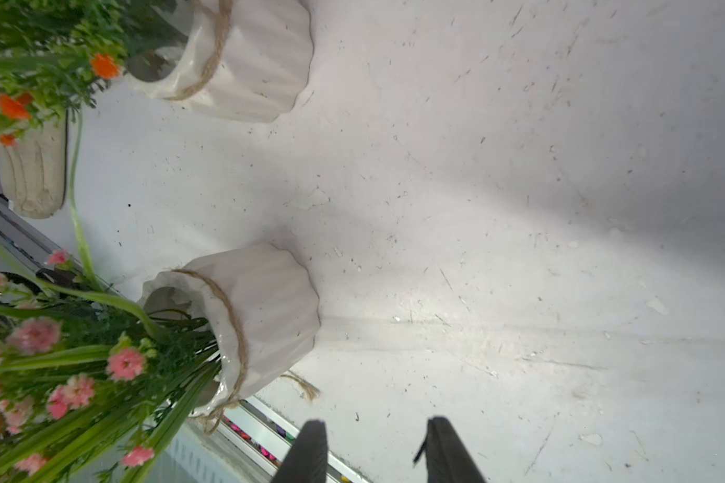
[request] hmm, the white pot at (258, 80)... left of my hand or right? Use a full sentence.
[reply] Relative to my fingers, the white pot at (258, 80) is on my left.
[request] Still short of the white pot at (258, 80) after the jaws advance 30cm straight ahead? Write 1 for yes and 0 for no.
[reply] 0
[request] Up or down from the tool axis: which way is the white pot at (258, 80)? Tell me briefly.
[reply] It's up.
